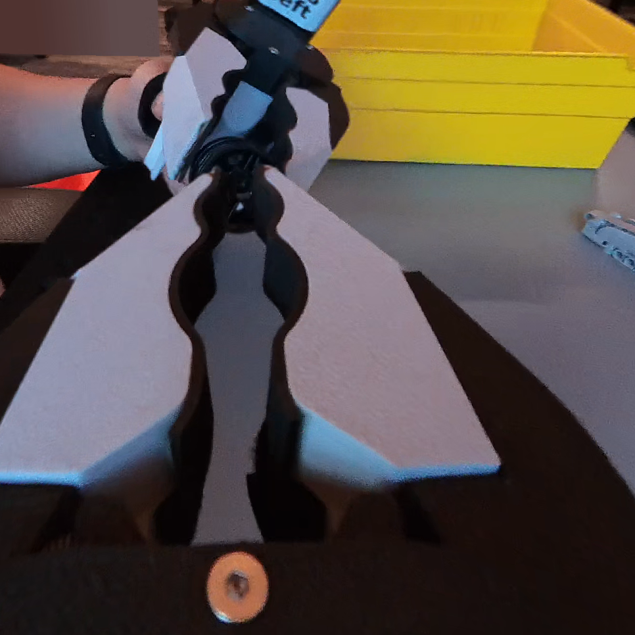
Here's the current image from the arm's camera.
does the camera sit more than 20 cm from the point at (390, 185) yes
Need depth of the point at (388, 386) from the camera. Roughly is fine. approx. 8 cm
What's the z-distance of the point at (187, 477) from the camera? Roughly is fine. approx. 24 cm
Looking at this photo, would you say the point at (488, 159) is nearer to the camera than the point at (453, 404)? no
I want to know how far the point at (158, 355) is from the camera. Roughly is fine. approx. 8 cm
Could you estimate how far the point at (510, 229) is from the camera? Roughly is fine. approx. 39 cm
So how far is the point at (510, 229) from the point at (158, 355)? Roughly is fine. approx. 36 cm
